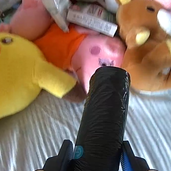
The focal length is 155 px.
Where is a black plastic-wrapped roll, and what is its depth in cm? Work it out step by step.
Pixel: (100, 136)
Endpoints: (72, 153), (120, 163)
Size in pixels = √((120 - 72)² + (163 - 153)²) = 49 px
Physical size ≈ 3.5 cm
Depth = focal length · physical size / size in pixels = 155 · 3.5 / 49 = 11.1 cm
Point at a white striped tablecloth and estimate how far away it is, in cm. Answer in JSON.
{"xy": [157, 126], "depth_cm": 22.9}
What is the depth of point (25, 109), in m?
0.255
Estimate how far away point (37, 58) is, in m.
0.197
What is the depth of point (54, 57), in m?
0.259
